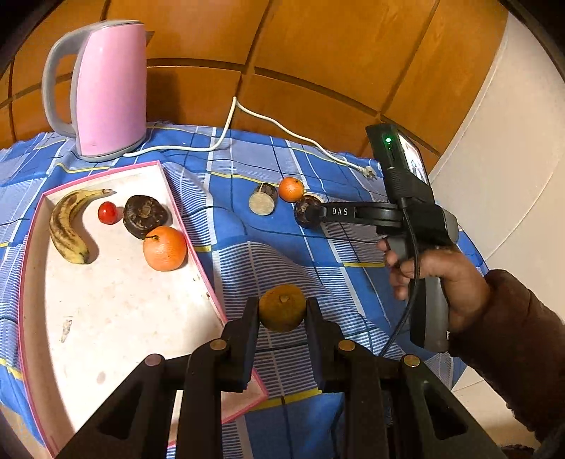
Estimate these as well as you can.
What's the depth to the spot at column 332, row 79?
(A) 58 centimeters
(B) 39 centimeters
(B)
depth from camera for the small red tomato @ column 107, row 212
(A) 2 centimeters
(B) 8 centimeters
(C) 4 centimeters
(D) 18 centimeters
(D)
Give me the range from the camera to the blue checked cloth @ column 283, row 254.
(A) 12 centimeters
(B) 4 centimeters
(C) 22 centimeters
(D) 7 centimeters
(C)
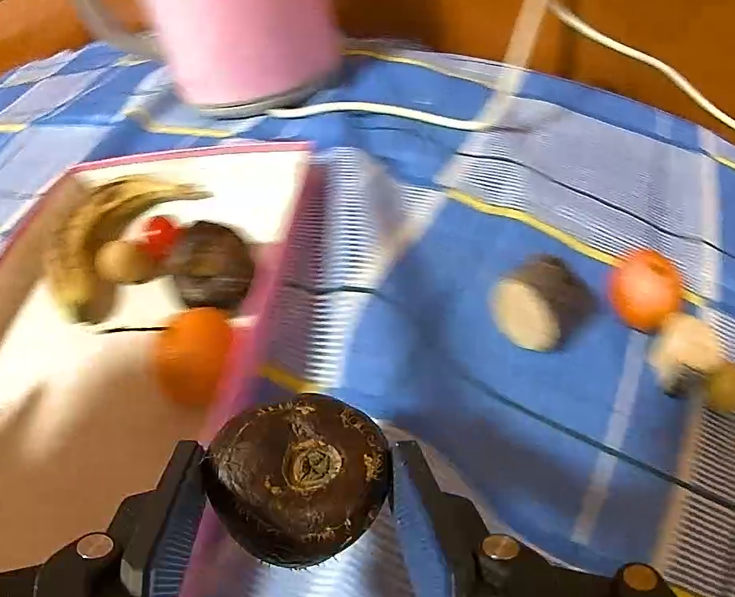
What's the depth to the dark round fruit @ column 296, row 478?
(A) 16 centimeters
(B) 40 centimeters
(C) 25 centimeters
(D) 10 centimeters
(D)
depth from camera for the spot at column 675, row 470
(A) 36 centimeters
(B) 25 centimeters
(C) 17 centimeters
(C)
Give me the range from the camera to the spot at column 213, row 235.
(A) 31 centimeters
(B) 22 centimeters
(B)
